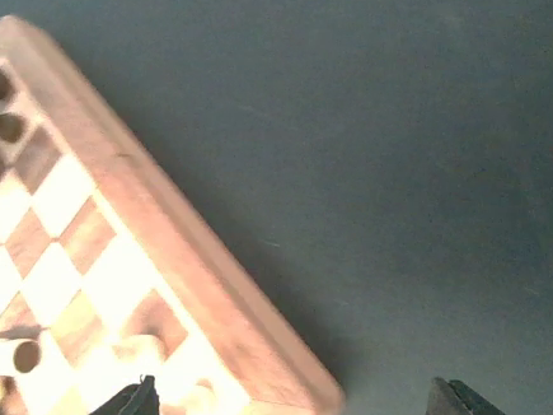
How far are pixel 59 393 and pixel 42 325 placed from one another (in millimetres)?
33

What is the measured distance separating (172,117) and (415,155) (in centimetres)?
12.4

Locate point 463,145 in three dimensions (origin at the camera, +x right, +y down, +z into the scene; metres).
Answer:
(0.069, -0.022, 0.183)

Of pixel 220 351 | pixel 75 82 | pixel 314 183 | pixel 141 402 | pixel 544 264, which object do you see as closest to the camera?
pixel 141 402

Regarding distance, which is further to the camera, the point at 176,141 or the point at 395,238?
the point at 176,141

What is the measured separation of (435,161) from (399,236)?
0.031 metres

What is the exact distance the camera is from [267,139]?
0.223 meters

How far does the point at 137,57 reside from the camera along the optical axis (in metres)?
0.272

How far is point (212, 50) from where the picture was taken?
0.248 metres

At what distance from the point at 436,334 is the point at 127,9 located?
0.772ft

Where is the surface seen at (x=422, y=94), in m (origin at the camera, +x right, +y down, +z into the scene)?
(0.057, -0.043, 0.194)

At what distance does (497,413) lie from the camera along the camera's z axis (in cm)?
7.3

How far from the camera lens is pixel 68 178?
24.2 centimetres

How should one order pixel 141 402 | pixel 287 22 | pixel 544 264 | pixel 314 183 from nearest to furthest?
pixel 141 402 < pixel 544 264 < pixel 314 183 < pixel 287 22

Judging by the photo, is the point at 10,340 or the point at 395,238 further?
the point at 10,340

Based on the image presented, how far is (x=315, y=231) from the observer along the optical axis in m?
0.204

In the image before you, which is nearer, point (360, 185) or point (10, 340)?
point (360, 185)

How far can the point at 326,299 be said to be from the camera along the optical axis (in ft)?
0.643

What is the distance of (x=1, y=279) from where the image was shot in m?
0.252

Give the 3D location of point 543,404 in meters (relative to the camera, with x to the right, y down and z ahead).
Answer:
(0.086, 0.063, 0.155)

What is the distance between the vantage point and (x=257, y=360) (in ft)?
0.582

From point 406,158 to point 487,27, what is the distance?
2.23 inches

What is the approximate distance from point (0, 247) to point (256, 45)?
0.166m
